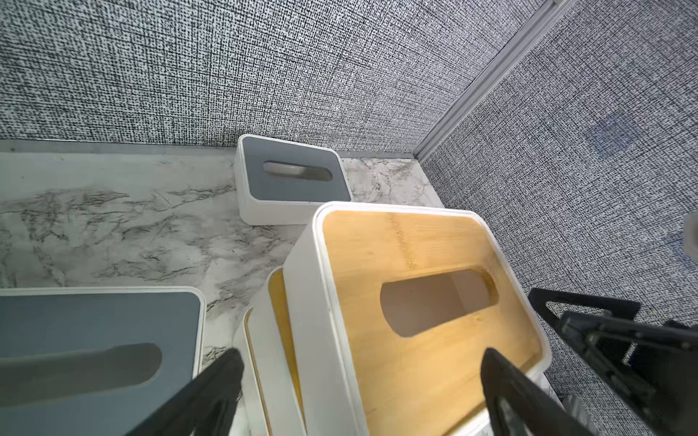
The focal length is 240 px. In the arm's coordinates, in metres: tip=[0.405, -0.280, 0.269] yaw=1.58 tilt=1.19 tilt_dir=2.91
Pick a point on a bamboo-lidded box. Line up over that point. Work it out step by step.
Bamboo-lidded box: pixel (364, 324)
Going straight down, the gripper lands at: (330, 369)
Offset right in the image ≈ 0.009 m
Offset up in the image ≈ 0.016 m
Image right, in the arm's axes = (cos(yaw), sin(yaw)) = (cos(1.58), sin(1.58)) = (-0.009, 1.000)
Image up, in the arm's axes = (-sin(yaw), cos(yaw)) = (-1.000, -0.009)
Move = offset right * image right + offset up * image up = 0.009 * (-0.009, 1.000) + 0.016 * (-1.000, -0.009) = (-0.016, 0.009) m
Target = tip + move = (0.405, -0.280) + (-0.016, 0.009) = (0.389, -0.271) m
Distance to move = sqrt((-0.016)^2 + 0.009^2) = 0.018 m
Lined up before moving (within 0.02 m)? 0.018 < 0.02, so yes
